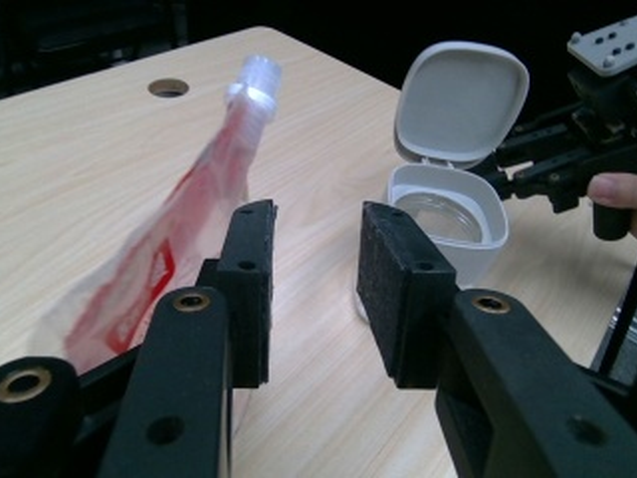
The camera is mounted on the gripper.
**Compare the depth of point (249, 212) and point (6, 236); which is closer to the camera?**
Point (249, 212)

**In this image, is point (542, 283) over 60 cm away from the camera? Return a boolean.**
False

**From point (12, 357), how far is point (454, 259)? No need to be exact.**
29 cm

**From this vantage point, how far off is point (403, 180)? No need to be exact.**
31 cm

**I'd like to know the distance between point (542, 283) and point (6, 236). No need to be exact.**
45 cm

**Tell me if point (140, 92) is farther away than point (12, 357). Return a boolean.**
True

